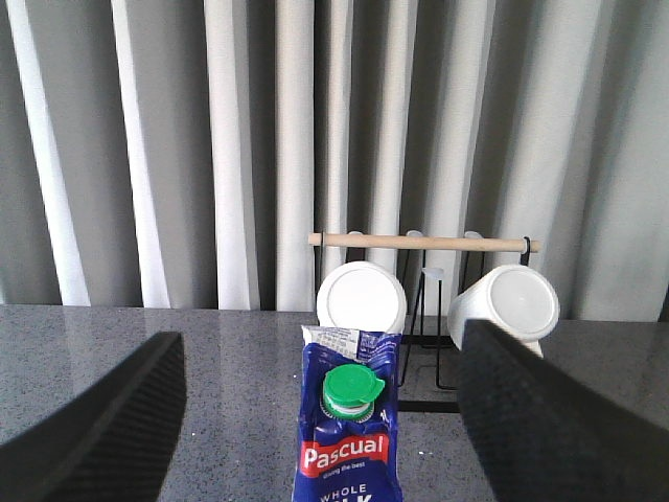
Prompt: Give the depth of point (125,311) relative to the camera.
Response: 726 mm

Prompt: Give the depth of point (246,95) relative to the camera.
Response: 614 mm

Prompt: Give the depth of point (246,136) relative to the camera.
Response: 628 mm

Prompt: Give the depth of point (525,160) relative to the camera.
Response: 663 mm

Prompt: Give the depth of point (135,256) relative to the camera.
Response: 739 mm

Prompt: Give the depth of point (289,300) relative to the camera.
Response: 729 mm

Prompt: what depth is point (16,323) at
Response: 686 mm

